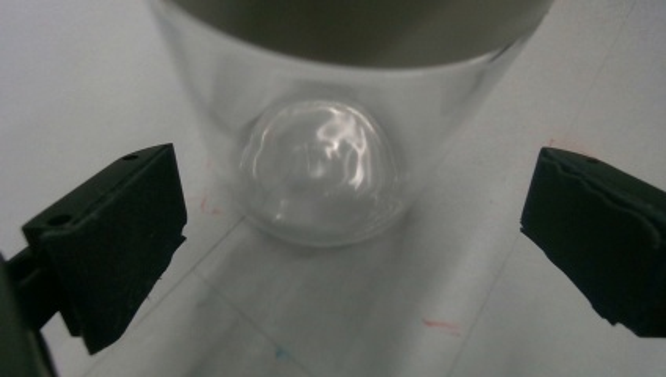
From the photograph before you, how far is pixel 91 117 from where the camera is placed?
150 millimetres

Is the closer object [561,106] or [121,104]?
[121,104]

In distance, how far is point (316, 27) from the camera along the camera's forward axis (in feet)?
0.624

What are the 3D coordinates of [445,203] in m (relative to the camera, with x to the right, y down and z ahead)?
(0.048, 0.006, 0.145)

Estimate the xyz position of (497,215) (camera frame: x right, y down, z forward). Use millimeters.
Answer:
(70, 12, 145)

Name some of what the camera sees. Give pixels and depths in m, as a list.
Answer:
- jar (325,168): 0.147 m

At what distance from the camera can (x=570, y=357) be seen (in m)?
0.120

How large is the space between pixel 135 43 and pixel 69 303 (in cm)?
16.1

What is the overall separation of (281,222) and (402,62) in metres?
0.112

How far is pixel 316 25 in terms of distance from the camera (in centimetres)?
19.1

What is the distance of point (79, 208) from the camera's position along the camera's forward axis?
0.057 meters

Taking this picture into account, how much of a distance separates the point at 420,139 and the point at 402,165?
0.72 inches

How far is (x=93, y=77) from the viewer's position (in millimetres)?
160

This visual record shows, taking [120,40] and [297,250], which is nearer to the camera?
[297,250]

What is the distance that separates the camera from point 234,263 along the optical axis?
125 millimetres

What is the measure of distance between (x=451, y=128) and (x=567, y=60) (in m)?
0.099

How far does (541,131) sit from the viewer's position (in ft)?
0.559

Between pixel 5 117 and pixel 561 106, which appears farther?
pixel 561 106
